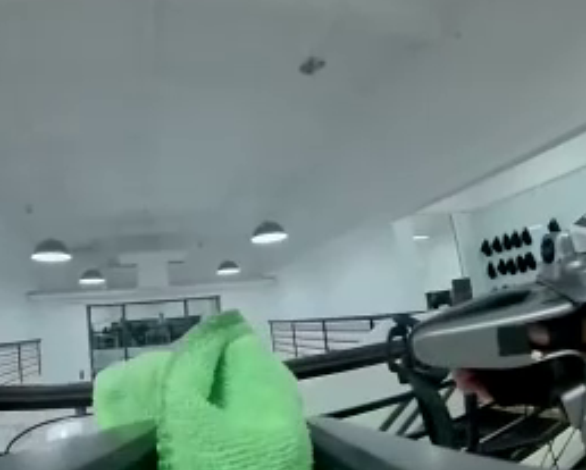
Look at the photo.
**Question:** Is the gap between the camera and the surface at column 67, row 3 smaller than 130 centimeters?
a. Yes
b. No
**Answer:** b. No

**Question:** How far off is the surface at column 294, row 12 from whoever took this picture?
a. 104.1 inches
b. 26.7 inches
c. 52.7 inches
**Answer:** a. 104.1 inches

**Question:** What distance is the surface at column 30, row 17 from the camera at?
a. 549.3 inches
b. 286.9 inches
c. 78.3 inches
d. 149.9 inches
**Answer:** c. 78.3 inches

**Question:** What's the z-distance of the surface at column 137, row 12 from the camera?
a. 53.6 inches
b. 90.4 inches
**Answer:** b. 90.4 inches

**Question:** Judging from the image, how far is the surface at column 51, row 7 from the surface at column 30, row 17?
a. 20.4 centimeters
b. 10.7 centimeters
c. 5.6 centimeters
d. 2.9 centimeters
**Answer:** a. 20.4 centimeters

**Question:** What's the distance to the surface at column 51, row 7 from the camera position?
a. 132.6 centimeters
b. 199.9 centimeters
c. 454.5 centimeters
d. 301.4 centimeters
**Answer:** b. 199.9 centimeters

